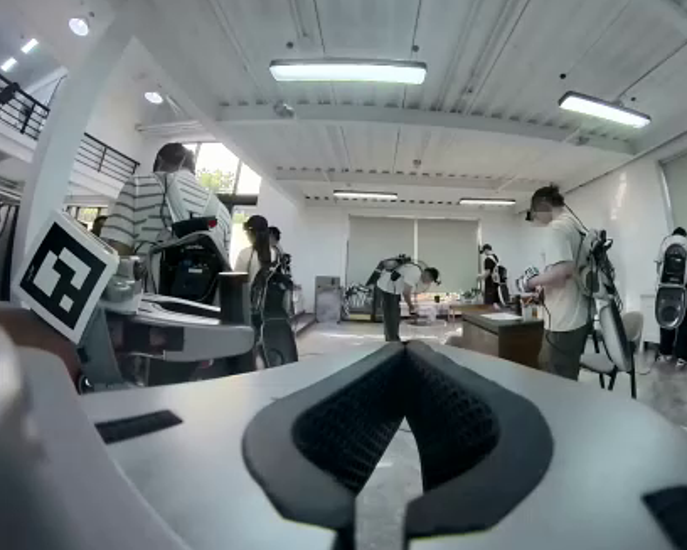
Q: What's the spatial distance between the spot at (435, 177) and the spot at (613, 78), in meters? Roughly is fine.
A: My estimate is 3.20 meters.
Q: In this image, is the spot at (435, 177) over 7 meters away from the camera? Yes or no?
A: No
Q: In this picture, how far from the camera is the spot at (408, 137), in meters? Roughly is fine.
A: The camera is 2.93 meters from the spot at (408, 137).
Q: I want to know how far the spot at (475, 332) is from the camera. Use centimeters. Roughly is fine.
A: Depth: 213 centimeters.
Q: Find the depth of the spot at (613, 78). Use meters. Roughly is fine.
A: 1.03 meters.
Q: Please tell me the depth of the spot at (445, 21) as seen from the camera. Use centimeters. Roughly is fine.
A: Depth: 114 centimeters.
